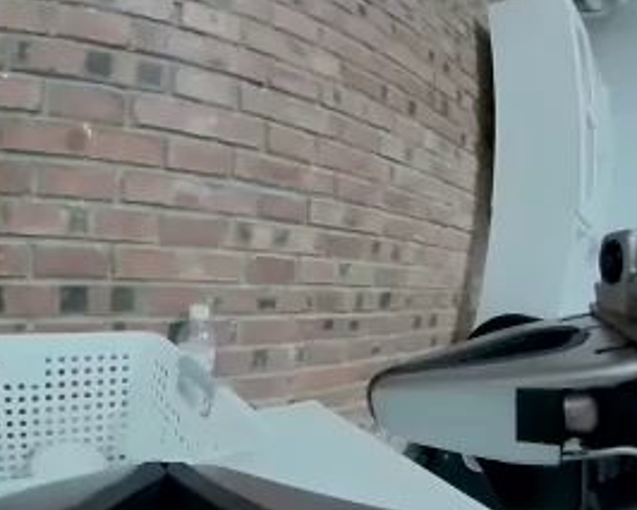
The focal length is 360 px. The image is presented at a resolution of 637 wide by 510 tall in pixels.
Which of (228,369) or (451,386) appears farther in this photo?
(228,369)

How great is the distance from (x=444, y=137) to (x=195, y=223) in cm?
78.8

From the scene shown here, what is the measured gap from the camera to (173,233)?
0.53 m

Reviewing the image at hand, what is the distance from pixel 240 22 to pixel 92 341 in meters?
0.58

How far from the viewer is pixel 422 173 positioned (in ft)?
3.25

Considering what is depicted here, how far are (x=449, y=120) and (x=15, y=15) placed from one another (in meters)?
1.05

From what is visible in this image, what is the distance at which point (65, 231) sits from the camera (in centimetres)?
41.4

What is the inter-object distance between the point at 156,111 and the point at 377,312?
26.33 inches

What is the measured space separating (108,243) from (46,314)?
0.14 metres

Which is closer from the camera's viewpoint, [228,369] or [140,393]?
[140,393]

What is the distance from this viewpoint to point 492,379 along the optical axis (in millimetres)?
127

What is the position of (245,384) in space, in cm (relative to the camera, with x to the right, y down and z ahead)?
(-12.9, 25.0, 66.8)

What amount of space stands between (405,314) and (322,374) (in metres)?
0.31

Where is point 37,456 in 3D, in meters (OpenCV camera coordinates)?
(-0.274, 0.215, 0.261)

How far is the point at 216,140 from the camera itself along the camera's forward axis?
22.42 inches

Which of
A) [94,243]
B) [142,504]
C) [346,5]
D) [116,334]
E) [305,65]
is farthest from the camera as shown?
[346,5]

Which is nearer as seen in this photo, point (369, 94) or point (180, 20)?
point (180, 20)

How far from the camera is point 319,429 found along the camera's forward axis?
2.207 feet

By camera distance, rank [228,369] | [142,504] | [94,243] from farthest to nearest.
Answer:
1. [228,369]
2. [94,243]
3. [142,504]

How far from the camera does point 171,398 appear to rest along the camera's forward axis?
1.126 feet

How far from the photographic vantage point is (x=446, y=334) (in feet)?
3.93

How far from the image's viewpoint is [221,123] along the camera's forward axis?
57.3 cm

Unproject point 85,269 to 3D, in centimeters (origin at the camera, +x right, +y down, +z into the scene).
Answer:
(-32.4, 1.6, 43.8)
